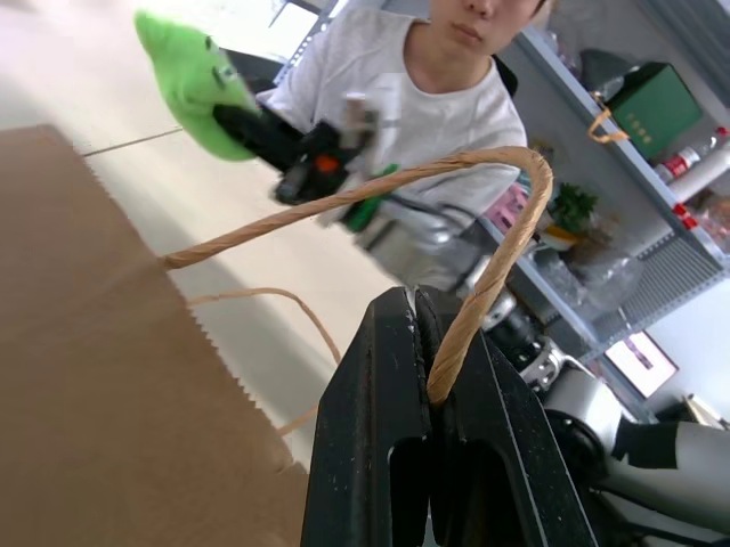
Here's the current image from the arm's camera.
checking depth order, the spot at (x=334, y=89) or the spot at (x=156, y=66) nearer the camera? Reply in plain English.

The spot at (x=156, y=66) is in front.

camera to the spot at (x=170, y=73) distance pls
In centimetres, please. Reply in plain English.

It's 29.0 cm away.

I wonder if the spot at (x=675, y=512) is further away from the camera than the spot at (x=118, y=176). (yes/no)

no

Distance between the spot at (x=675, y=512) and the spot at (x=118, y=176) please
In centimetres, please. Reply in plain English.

Best guess: 48.8 cm.

